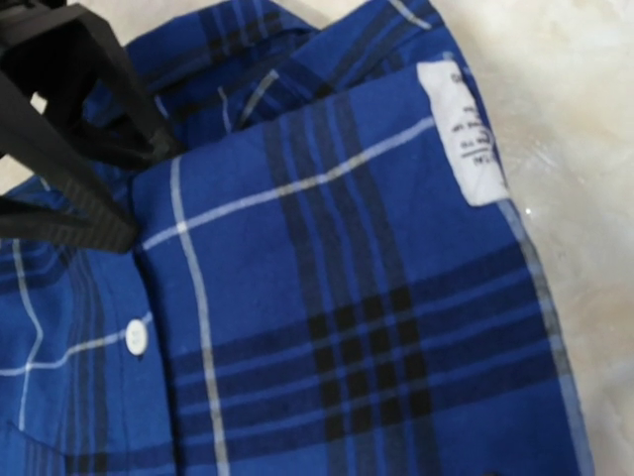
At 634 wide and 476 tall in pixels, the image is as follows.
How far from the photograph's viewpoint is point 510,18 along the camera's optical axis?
0.193 metres

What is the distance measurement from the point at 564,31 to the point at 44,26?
20.5 cm

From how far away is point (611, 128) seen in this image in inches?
6.69

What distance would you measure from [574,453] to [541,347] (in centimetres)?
2.8

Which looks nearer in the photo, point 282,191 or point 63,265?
point 282,191

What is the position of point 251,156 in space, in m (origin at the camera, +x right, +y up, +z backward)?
(-0.021, 0.028, -0.171)

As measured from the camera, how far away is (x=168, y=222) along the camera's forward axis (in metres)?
0.177

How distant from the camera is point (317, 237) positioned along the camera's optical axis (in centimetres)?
15.9

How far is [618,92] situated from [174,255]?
176 mm

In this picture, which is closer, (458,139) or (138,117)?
(458,139)

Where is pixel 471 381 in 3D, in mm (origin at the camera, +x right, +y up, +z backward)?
(42, -38, -127)

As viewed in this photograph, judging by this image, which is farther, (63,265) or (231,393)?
(63,265)

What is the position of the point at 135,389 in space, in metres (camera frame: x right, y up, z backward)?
(-0.064, -0.054, -0.172)

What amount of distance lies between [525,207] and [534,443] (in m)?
0.092

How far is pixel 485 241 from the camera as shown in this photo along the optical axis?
136 millimetres

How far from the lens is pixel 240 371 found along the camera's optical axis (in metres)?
0.158

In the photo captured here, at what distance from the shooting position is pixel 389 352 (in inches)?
5.55

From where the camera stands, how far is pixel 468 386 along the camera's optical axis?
5.00 inches

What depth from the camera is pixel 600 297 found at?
0.162 metres

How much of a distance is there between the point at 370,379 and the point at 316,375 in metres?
0.017

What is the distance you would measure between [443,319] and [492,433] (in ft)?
0.109
